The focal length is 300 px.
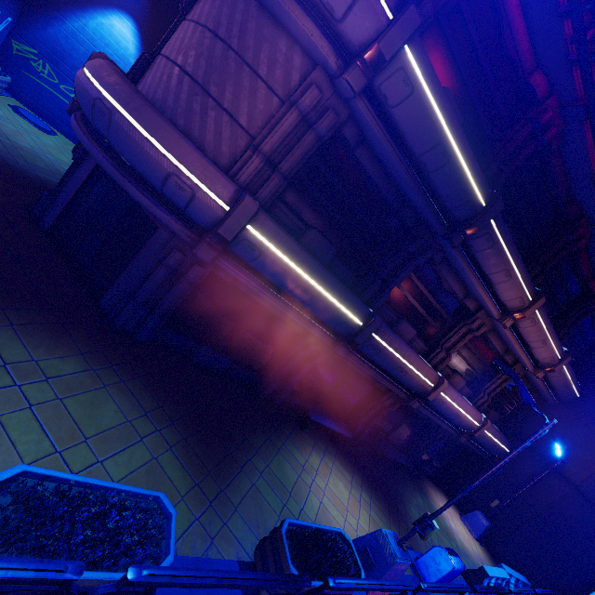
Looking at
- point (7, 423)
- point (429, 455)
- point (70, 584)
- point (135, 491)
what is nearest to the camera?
point (70, 584)

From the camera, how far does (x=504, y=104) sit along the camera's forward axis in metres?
8.34

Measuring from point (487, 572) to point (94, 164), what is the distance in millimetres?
18321

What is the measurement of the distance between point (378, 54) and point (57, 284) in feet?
28.5

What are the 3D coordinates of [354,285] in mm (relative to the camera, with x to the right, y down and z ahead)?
(1815, -369, 9445)

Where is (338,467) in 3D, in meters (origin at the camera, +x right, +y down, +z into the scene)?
(1.45, 5.95, 10.44)

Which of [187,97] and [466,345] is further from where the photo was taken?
[466,345]

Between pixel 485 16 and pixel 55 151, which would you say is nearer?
pixel 485 16

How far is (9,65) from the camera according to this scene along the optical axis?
14070mm

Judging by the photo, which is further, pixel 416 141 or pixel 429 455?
pixel 429 455

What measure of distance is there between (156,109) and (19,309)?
4.88m

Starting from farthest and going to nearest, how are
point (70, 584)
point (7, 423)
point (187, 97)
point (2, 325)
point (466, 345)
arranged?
point (466, 345)
point (187, 97)
point (2, 325)
point (7, 423)
point (70, 584)

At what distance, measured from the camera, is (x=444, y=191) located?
25.7ft

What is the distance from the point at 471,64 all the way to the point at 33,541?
1189 centimetres

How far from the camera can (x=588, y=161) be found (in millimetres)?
9008

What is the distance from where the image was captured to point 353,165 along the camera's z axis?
7.91 m

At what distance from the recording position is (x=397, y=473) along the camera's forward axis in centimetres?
1400

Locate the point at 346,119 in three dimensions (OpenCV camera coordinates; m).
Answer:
(1.15, -4.19, 7.00)

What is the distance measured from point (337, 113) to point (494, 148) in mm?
5094

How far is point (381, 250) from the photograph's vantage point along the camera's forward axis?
928 cm

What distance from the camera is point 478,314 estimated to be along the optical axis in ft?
37.8

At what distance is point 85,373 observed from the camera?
5.93 meters

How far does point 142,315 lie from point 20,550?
5.22 meters
